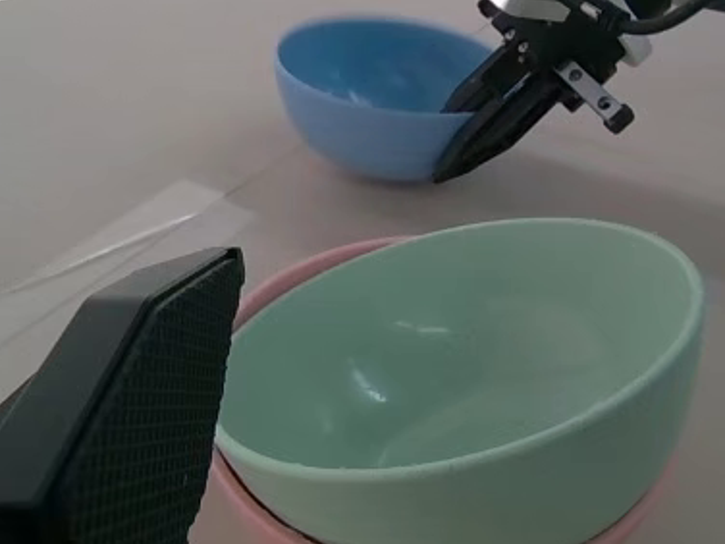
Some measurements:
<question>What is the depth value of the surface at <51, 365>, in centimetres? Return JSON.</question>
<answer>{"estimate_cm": 7.2}</answer>
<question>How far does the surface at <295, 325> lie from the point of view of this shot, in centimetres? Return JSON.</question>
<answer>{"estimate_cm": 25.9}</answer>
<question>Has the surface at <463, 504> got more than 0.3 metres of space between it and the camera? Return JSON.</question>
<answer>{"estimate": false}</answer>
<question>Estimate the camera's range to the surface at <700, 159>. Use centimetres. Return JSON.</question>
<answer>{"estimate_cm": 46.5}</answer>
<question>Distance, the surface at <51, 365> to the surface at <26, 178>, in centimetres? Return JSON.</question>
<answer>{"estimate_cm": 41.9}</answer>
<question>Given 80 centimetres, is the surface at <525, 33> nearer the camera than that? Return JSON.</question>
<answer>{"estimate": true}</answer>
